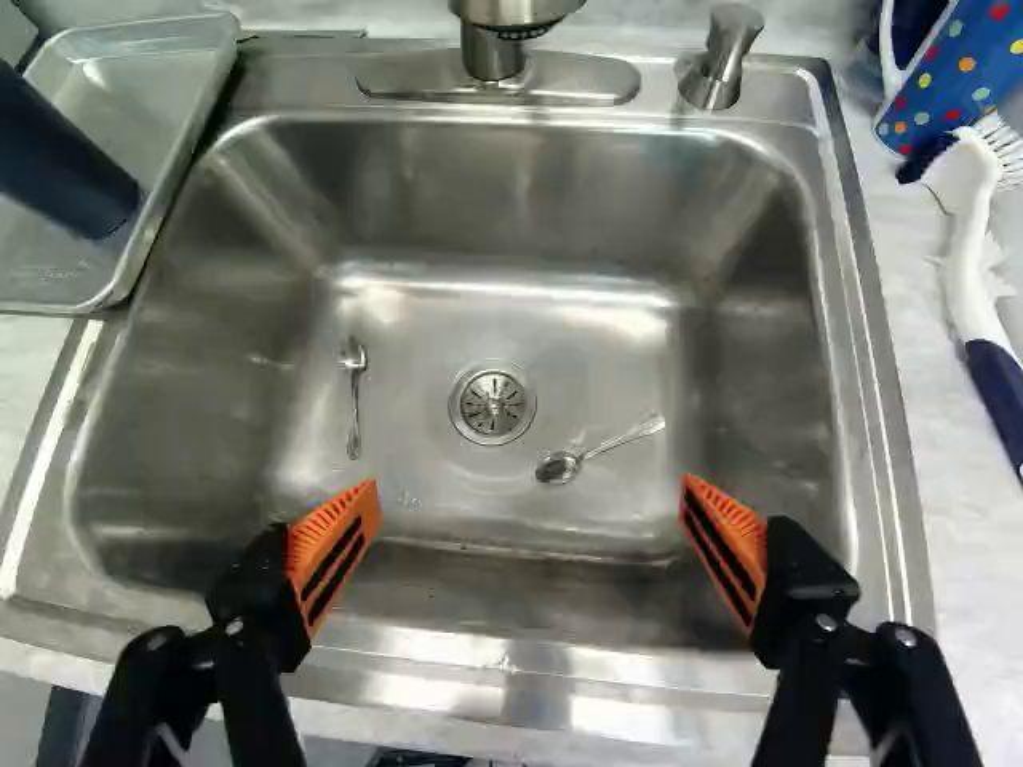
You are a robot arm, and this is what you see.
Depth of the drain from the viewer?
a) 77.7cm
b) 48.4cm
=> b
For my lab report, what is the width of the drain?
a) 10.8cm
b) 18.2cm
=> a
Determine whether the faucet or the sink is closer to the camera.
a) the faucet
b) the sink
=> a
Where along the depth axis is the tray, counting from the camera?
a) 35.5cm
b) 64.9cm
=> a
